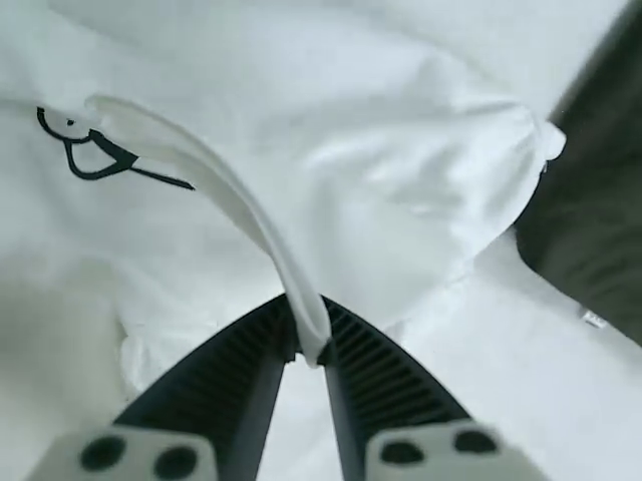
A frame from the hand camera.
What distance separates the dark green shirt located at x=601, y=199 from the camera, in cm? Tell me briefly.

About 21.1 centimeters from the camera.

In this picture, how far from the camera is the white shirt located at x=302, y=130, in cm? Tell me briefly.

Depth: 21.2 centimeters.

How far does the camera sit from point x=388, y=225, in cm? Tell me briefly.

21.8 centimeters from the camera.

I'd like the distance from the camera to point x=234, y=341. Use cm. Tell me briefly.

10.9 centimeters, roughly.

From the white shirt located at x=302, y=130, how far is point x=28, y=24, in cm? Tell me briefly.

About 13.0 centimeters apart.

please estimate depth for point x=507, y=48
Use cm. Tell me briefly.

22.3 centimeters from the camera.

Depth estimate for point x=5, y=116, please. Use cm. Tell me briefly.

21.0 centimeters, roughly.

